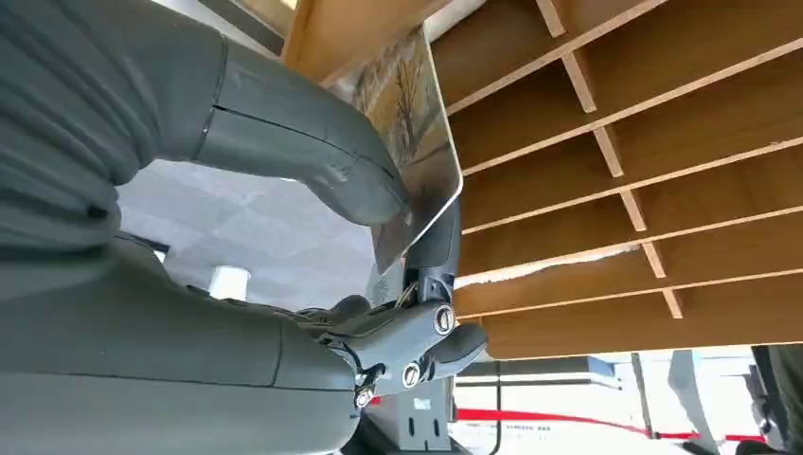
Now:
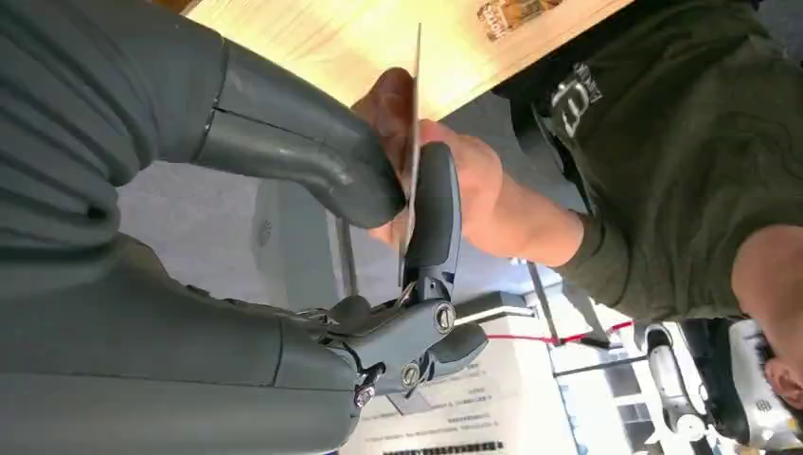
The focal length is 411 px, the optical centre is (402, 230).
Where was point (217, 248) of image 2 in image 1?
[324, 271]
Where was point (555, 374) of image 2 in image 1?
out of view
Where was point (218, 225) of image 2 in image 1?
[331, 252]
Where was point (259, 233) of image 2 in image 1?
[379, 292]
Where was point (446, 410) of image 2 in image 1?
out of view
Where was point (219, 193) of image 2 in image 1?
[340, 228]
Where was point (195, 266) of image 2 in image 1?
[301, 281]
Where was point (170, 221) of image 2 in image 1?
[291, 243]
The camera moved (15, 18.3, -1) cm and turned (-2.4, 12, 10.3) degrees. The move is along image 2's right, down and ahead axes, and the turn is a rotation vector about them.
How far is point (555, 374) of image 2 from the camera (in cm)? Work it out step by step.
In image 1: out of view, so can't triangulate
Depth by eye ≈ 519.6 cm
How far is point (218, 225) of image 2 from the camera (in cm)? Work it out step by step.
In image 1: (331, 252)
Lens distortion: small
With the camera's turn undone = (331, 252) rotated by (2.4, -12, -10.3) degrees = (242, 257)
Shift in y = 257 − 225 = 32 px
Pixels from centre = 257 − 230 = 27 px
Depth = (focal length × move down − pixels from centre × move ahead) / shift = (411 × 18.3 − 27 × (-1)) / 32 = (7521.3 − (-27)) / 32 = 7548.3 / 32 = 235.9 cm
